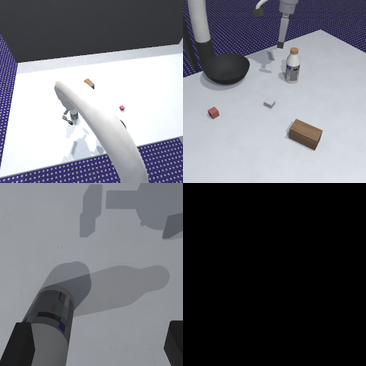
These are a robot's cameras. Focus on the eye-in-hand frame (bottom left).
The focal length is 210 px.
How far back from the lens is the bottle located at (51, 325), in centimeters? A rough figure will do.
approximately 19 cm
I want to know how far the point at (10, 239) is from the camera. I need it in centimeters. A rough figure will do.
approximately 25 cm
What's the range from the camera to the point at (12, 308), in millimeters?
approximately 280 mm
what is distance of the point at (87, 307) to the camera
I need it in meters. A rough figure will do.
approximately 0.28 m
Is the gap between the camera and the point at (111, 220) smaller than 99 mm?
no
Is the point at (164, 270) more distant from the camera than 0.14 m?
yes
